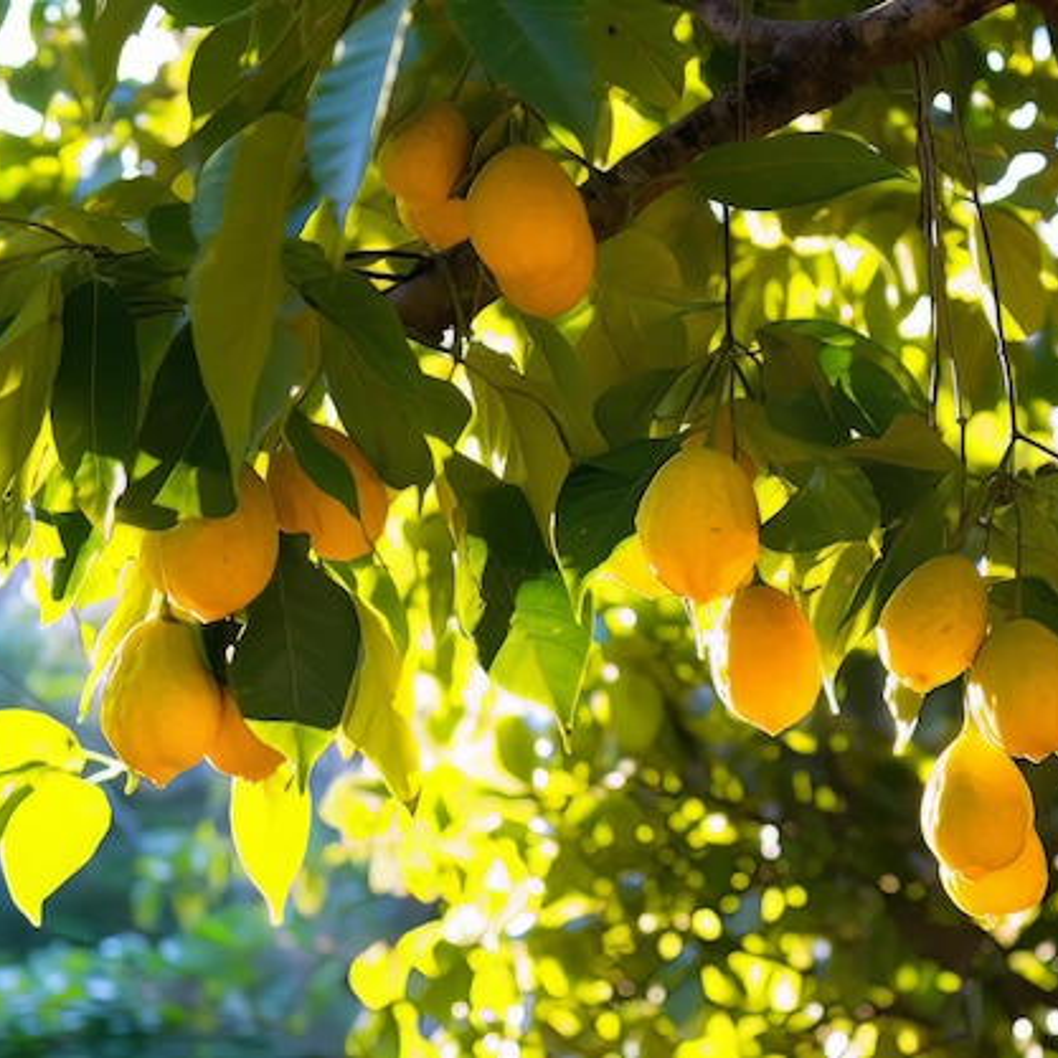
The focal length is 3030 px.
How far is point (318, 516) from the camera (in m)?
1.588
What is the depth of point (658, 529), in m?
1.489
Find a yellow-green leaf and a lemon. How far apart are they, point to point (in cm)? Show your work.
Yellow-green leaf: pixel (244, 275), depth ≈ 127.7 cm
Lemon: pixel (161, 701), depth ≈ 157.1 cm
Gap across the image ≈ 21.4 cm
Depth gap = 157.1 - 127.7 = 29.4 cm
Distance = √(gap across the image² + depth gap²) = √(21.4² + 29.4²) = 36.4 cm
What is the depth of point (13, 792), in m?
1.876
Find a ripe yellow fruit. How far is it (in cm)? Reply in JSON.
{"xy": [531, 229], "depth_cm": 151.3}
